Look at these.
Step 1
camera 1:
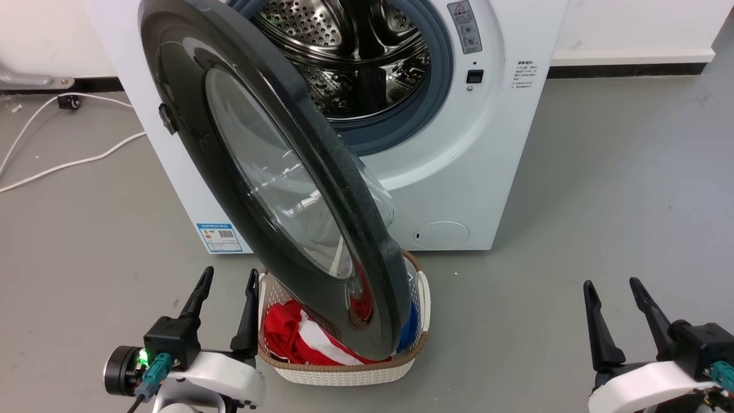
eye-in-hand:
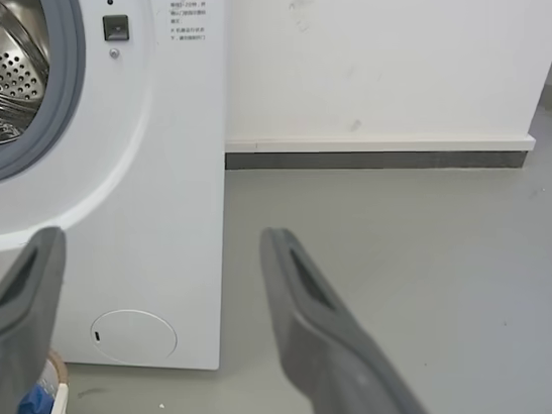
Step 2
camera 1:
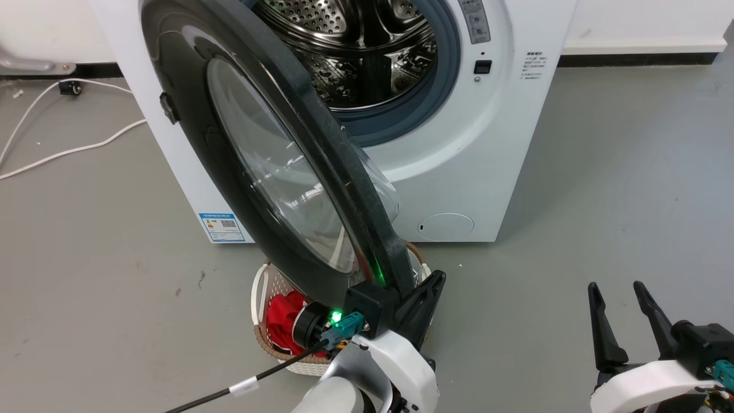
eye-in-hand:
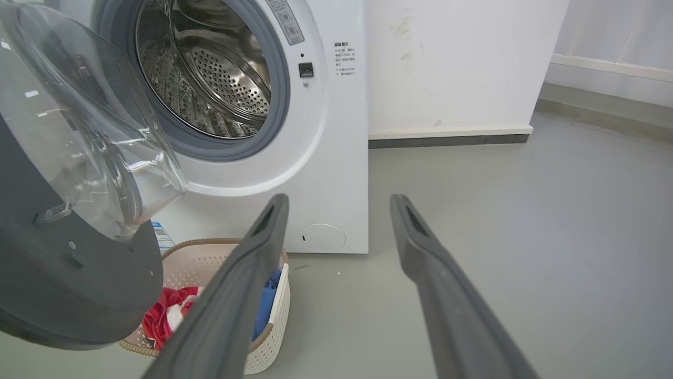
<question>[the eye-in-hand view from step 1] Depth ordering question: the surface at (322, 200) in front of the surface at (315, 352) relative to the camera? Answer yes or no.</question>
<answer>no</answer>
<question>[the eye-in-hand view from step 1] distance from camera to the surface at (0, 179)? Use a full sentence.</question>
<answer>Seen from the camera, the surface at (0, 179) lies at a depth of 0.49 meters.</answer>
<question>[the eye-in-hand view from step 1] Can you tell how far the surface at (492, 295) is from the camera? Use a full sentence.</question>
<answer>The depth of the surface at (492, 295) is 0.90 meters.</answer>
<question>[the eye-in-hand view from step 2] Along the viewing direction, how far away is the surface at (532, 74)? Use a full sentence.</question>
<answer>Along the camera's viewing axis, the surface at (532, 74) is 0.90 meters out.</answer>
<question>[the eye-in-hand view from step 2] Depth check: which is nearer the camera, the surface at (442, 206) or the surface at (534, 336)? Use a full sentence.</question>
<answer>Of the surface at (442, 206) and the surface at (534, 336), nearest the camera position is the surface at (534, 336).</answer>
